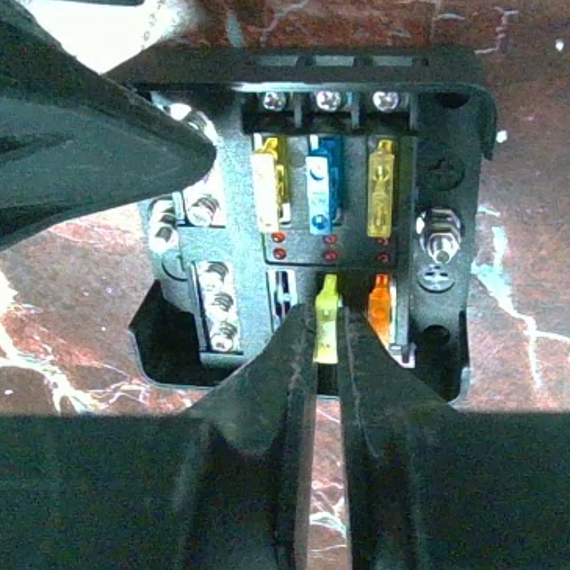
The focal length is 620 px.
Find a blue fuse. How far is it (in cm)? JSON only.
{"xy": [323, 165], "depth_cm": 13.1}
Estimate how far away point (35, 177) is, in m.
0.098
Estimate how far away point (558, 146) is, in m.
0.152
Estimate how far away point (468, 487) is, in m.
0.031
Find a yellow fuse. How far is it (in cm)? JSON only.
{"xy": [382, 158], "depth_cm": 12.8}
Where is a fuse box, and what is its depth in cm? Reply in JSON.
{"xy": [334, 204], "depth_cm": 13.7}
